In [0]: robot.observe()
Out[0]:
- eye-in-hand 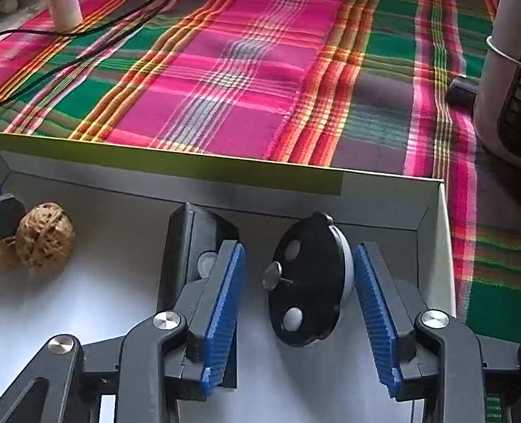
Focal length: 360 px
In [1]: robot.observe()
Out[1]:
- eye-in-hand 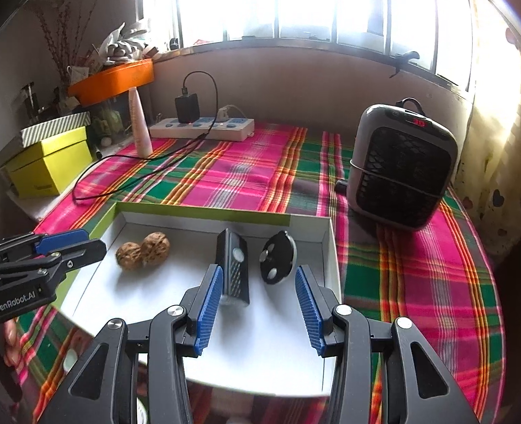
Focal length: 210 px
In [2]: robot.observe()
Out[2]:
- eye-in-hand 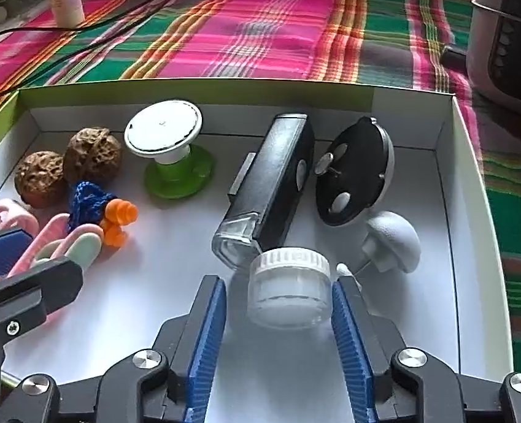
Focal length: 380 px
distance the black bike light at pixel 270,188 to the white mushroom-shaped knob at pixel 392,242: 4.5 centimeters.
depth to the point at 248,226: 12.3 centimeters.
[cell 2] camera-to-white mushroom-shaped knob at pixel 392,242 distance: 12.0 centimeters.
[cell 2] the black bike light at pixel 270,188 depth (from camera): 13.2 centimeters.
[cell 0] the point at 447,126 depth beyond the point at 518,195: 2.9 centimeters.
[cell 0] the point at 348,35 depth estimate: 24.4 centimeters.
